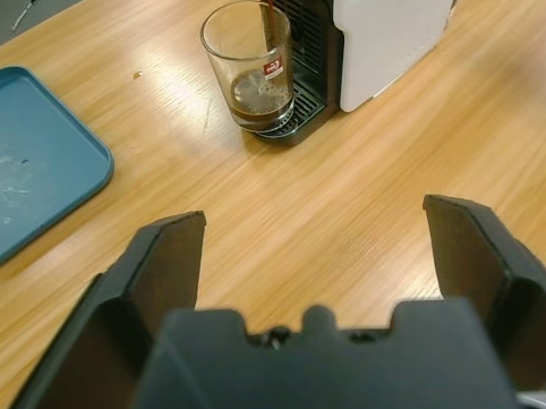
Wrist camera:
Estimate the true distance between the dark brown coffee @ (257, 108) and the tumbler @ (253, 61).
Around 4.9 centimetres.

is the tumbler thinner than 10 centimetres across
Yep

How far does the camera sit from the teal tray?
I'd say 34.4 centimetres.

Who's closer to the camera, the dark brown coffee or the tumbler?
The tumbler, by the look of it.

